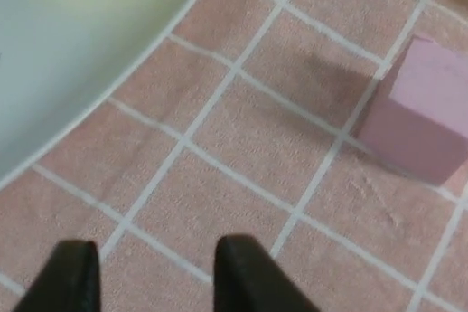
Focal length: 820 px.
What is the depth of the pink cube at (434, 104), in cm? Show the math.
Actual size ≈ 4.7 cm
Edges: (404, 170), (459, 53)
Apparent size = sqrt((459 - 404)^2 + (170 - 53)^2) = 129 px
Distance from the camera = focal length * actual size / apparent size = 820 * 4.7 / 129 = 29.9 cm
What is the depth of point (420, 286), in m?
0.28
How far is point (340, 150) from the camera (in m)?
0.31
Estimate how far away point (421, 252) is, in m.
0.29
